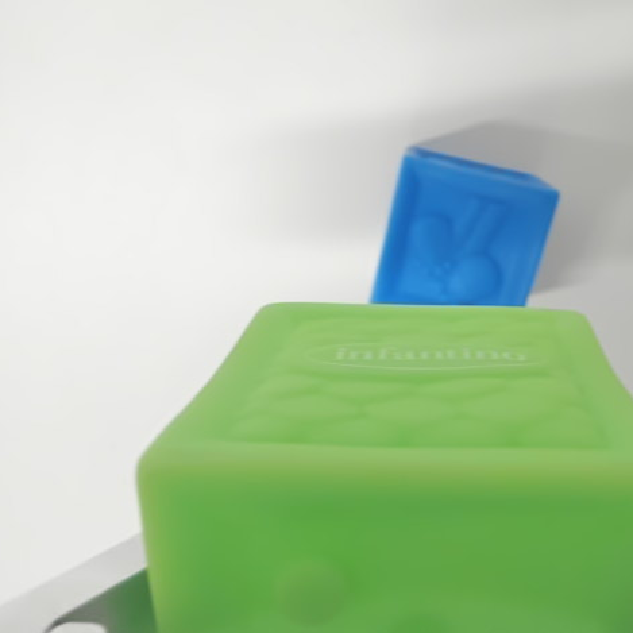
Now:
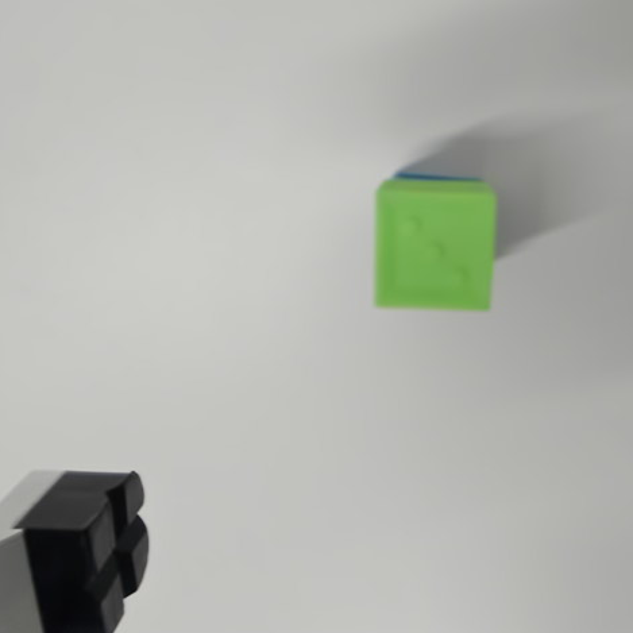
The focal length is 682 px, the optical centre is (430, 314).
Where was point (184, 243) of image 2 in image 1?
[79, 205]
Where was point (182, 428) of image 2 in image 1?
[48, 471]
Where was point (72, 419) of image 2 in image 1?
out of view
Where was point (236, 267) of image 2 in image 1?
[154, 252]
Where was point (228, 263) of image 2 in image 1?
[143, 245]
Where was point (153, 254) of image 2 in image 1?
[30, 215]
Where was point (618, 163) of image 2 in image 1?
out of view
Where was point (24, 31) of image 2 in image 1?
out of view
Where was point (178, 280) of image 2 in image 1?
[65, 258]
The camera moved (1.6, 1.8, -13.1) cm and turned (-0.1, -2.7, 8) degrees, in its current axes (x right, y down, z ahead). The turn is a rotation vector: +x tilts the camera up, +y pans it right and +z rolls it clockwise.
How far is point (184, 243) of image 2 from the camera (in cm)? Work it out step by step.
In image 1: (79, 205)
Lens distortion: small
Corrected for the turn = (79, 205) rotated by (0.1, 2.7, -8) degrees = (107, 253)
Parallax in x = 107 - 184 = -77 px
Pixels from centre = 107 - 430 = -323 px
Depth = (focal length · move right - pixels from centre · move ahead) / parallax = (682 · 1.6 - (-323) · (-13.1)) / (-77) = (1091.2 - 4231.3) / (-77) = -3140.1 / (-77) = 40.8 cm
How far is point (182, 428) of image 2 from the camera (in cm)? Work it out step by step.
In image 1: (48, 471)
Lens distortion: small
Corrected for the turn = (48, 471) rotated by (0.1, 2.7, -8) degrees = (114, 514)
Parallax in y = 514 - 428 = 86 px
Pixels from centre = 514 - 314 = 200 px
Depth = (focal length · move down - pixels from centre · move ahead) / parallax = (682 · 1.8 - 200 · (-13.1)) / 86 = (1227.6 - (-2620)) / 86 = 3847.6 / 86 = 44.7 cm
